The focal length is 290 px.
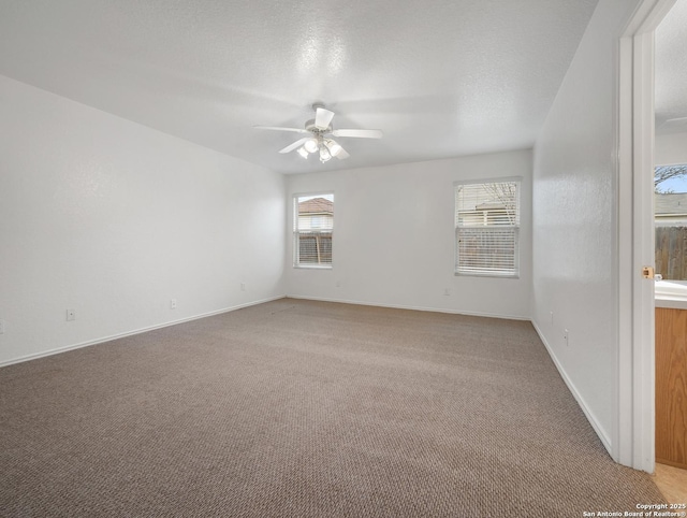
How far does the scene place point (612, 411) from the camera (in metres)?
1.46

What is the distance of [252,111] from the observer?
10.3ft

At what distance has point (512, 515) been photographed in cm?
116

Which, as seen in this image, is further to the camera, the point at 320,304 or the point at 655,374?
the point at 320,304

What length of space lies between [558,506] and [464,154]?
4411 millimetres

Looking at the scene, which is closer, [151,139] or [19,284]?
[19,284]

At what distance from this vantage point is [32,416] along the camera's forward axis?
1.84 meters

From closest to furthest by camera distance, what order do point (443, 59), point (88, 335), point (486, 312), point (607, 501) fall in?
point (607, 501)
point (443, 59)
point (88, 335)
point (486, 312)

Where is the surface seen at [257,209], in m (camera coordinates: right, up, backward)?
(-1.59, 0.92, -5.42)

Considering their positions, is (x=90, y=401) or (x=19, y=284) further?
(x=19, y=284)

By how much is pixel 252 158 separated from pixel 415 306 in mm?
3762

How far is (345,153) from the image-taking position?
11.7ft

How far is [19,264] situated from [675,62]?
5561mm

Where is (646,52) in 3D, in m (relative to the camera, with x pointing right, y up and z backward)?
(1.41, 0.96, -1.37)

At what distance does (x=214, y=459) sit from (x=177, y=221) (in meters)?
3.43

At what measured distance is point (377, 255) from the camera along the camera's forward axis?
5355mm

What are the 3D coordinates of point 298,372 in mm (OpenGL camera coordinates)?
(-383, -974, -2525)

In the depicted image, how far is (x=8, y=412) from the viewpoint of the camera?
1.88m

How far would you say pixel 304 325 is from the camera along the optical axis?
4043 mm

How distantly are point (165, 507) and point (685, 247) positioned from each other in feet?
13.7

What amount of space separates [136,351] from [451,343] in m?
3.33

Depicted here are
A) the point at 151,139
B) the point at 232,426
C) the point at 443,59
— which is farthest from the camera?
the point at 151,139

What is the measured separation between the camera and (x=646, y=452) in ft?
4.52
